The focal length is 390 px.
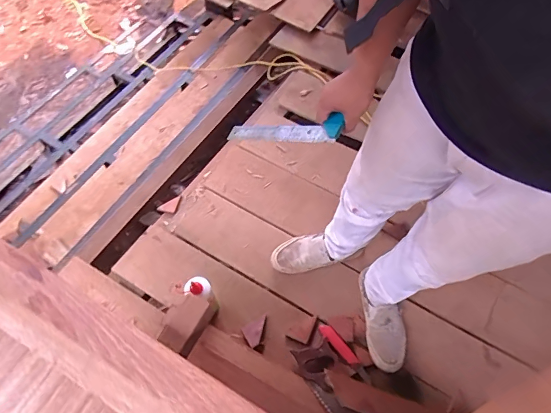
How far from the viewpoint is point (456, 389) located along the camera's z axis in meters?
1.021

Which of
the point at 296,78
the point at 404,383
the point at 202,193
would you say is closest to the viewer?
the point at 404,383

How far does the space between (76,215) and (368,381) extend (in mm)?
1239

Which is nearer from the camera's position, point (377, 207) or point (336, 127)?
point (336, 127)

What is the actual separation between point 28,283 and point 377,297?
79.6 centimetres

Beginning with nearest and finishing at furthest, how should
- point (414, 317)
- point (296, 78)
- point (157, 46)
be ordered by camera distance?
point (414, 317) → point (296, 78) → point (157, 46)

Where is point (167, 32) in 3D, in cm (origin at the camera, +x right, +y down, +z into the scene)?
(-70.7, -114.0, 256.5)

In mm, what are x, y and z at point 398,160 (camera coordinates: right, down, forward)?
(211, -79, 673)

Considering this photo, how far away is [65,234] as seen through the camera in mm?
1492

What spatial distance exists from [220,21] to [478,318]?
1.999 metres

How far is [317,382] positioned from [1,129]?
218.1 centimetres

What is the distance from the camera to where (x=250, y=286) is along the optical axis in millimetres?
1170

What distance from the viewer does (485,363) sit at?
3.439ft

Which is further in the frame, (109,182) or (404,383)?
(109,182)

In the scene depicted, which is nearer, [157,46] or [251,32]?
[251,32]

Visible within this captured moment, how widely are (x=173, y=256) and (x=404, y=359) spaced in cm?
72.7

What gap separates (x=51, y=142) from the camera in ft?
6.906

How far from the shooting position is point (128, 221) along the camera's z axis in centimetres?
137.3

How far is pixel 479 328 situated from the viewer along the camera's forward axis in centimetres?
110.5

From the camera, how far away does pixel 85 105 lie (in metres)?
2.245

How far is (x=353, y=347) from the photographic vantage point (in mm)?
1088

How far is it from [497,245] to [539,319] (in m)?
0.689

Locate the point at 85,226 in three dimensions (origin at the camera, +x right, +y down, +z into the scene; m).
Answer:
(-0.729, 0.078, 1.505)
